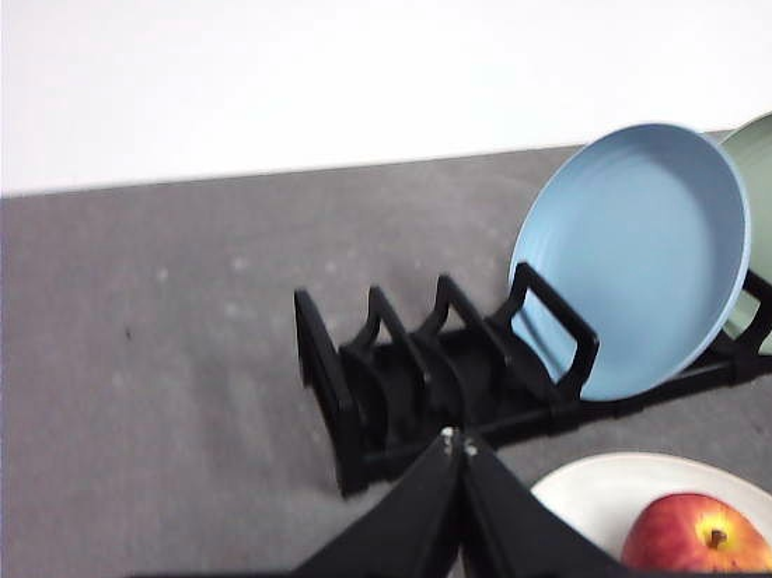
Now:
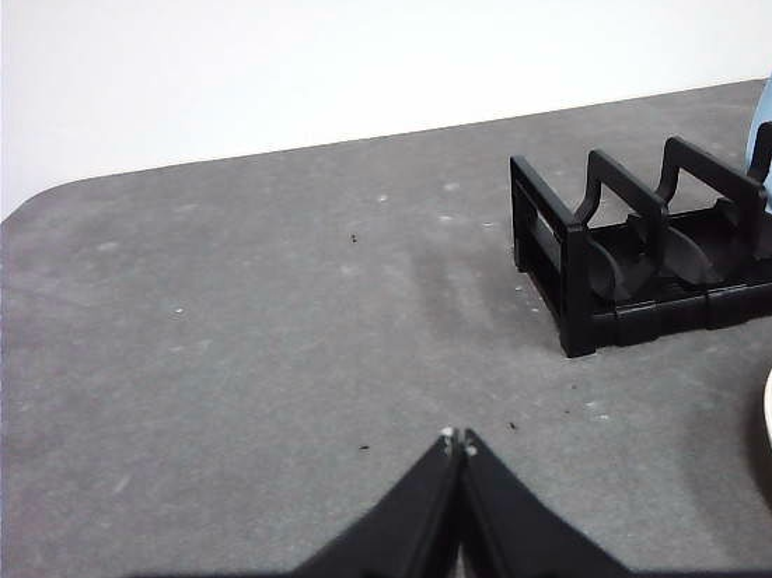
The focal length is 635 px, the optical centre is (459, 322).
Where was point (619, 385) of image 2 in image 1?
hidden
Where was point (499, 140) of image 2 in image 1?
[293, 202]
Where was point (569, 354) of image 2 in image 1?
[343, 492]
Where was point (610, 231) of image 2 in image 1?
[389, 348]
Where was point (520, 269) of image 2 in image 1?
[305, 385]
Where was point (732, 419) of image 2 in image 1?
hidden
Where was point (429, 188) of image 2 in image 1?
[216, 264]
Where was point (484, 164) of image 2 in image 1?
[276, 234]
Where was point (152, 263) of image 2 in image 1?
out of view
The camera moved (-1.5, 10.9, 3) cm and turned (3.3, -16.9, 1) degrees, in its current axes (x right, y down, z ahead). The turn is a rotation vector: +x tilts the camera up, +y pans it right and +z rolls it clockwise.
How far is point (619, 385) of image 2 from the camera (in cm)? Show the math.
Match in image 1: hidden, so can't triangulate
Estimated depth: about 32.8 cm
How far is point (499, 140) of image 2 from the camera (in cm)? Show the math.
Match in image 1: (293, 202)
Lens distortion: small
Corrected for the turn = (293, 202) rotated by (-3.3, 16.9, -1) degrees = (483, 244)
Parallax in y = 244 - 140 = 104 px
Pixels from centre = 244 - 322 = -78 px
Depth = (focal length * move down - pixels from centre * move ahead) / parallax = (635 * 10.9 - (-78) * 3) / 104 = (6921.5 - (-234)) / 104 = 7155.5 / 104 = 68.8 cm
